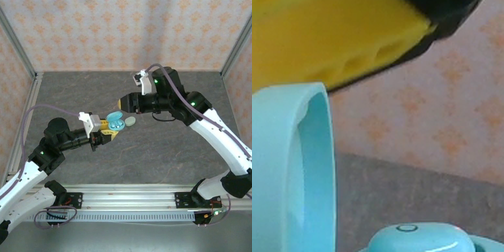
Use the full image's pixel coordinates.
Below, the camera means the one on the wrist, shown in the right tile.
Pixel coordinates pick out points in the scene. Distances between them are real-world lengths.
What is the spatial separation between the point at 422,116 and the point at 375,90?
0.091m

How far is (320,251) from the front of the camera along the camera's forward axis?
0.097 meters

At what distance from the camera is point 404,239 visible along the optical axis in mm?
92

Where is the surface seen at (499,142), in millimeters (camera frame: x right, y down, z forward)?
(193, 25, 799)

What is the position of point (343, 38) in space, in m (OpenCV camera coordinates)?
(-0.009, -0.023, 0.141)

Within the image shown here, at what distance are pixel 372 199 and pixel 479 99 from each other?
227mm

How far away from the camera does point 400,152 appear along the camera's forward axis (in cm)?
89.7

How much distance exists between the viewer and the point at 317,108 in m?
0.090

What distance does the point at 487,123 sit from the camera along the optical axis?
0.797m

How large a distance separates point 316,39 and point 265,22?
0.043 feet

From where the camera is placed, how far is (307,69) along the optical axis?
13.6cm

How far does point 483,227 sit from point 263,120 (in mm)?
636

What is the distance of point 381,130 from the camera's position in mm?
899

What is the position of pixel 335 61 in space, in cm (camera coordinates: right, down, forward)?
(-1.1, -1.6, 13.9)

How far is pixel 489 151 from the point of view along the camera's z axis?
2.668 ft

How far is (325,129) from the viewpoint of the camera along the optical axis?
9.7 cm
